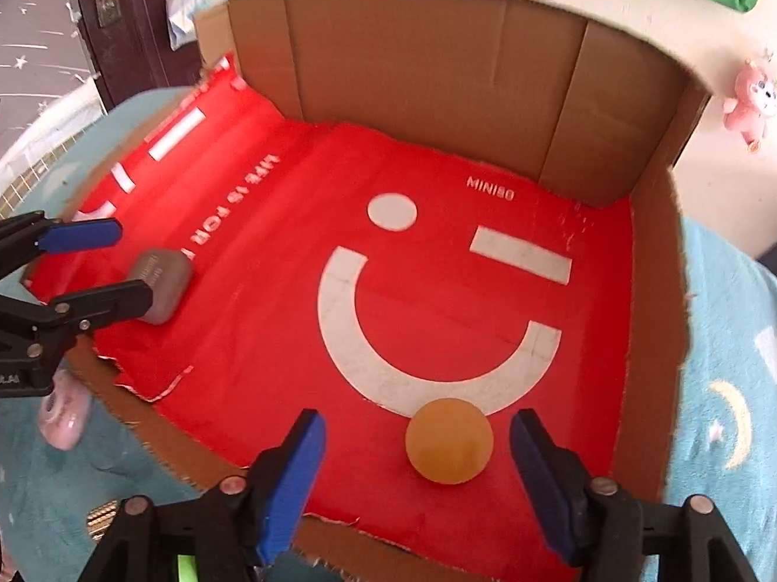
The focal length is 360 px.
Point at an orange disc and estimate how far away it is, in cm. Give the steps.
Position in the image: (450, 436)
Edge pixels: (405, 441), (492, 441)
Size in pixels = 492 - 405 = 87 px
True size ≈ 3.7 cm
Depth = focal length × true size / size in pixels = 360 × 3.7 / 87 = 15.3 cm
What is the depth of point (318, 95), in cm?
24.8
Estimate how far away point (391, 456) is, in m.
0.156
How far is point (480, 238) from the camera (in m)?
0.220
